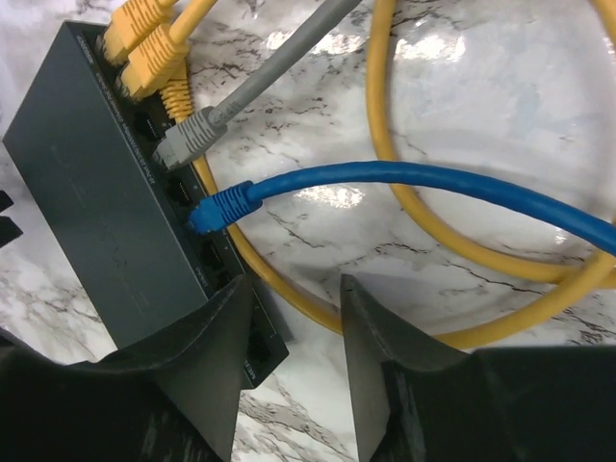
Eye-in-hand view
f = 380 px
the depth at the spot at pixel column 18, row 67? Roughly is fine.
roughly 21 centimeters
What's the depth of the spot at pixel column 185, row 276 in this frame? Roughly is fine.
roughly 15 centimeters
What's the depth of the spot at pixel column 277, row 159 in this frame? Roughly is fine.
roughly 15 centimeters
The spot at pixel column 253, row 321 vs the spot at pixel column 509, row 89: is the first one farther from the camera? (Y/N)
Y
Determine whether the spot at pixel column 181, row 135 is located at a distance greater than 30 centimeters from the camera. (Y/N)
N
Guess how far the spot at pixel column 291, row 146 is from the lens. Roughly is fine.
roughly 14 centimeters
